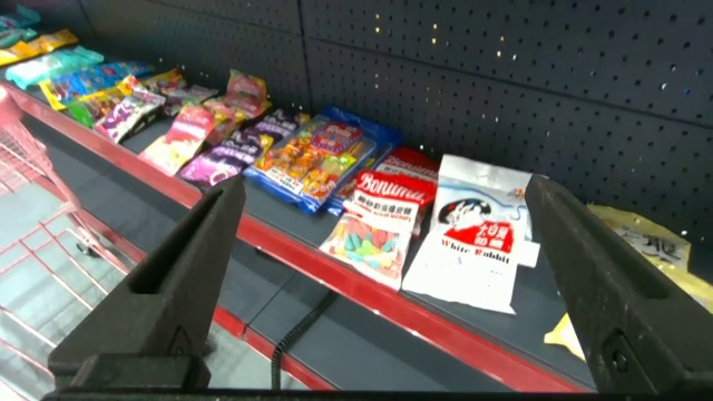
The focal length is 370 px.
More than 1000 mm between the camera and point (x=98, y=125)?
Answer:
nope
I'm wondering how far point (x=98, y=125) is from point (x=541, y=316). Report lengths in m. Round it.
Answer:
Close to 0.89 m.
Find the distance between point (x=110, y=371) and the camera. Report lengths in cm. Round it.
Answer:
Its depth is about 6 cm.
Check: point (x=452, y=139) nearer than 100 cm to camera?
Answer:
yep
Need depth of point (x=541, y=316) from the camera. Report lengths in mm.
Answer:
About 455 mm from the camera.
